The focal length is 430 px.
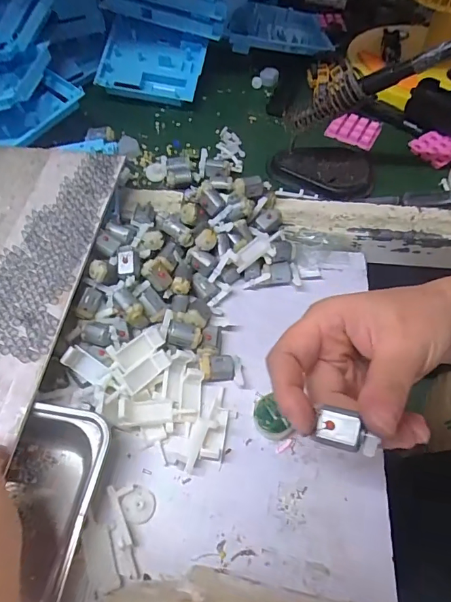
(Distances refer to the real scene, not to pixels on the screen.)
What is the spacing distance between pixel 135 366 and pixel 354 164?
0.338m

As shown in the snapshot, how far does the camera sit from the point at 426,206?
0.458 metres

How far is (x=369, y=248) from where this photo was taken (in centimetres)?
45.1

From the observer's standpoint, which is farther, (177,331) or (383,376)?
(177,331)

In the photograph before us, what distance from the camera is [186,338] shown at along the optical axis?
1.179ft

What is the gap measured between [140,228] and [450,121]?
402 mm

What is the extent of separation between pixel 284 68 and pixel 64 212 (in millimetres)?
392

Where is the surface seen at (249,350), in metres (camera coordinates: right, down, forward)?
(0.021, 0.043, 0.378)

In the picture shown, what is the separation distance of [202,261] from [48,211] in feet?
0.470

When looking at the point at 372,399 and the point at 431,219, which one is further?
the point at 431,219

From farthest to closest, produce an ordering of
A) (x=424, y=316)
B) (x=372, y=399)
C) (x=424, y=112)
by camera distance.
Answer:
(x=424, y=112) > (x=424, y=316) > (x=372, y=399)

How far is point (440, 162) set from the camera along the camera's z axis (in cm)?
50.4

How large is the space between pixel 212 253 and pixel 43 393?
188 millimetres

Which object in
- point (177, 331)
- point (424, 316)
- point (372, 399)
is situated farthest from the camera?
point (177, 331)

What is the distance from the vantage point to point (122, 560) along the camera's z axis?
0.971 ft

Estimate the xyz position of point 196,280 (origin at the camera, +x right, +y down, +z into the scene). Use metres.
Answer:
(-0.027, -0.019, 0.404)

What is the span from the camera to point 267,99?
22.73 inches

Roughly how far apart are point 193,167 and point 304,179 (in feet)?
0.431

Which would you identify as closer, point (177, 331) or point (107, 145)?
point (177, 331)

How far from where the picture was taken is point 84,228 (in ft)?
1.247

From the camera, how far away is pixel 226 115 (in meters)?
0.556

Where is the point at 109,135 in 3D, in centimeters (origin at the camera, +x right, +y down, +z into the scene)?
(-13.9, -19.7, 51.3)

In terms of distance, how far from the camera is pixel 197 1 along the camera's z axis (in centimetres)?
51.4
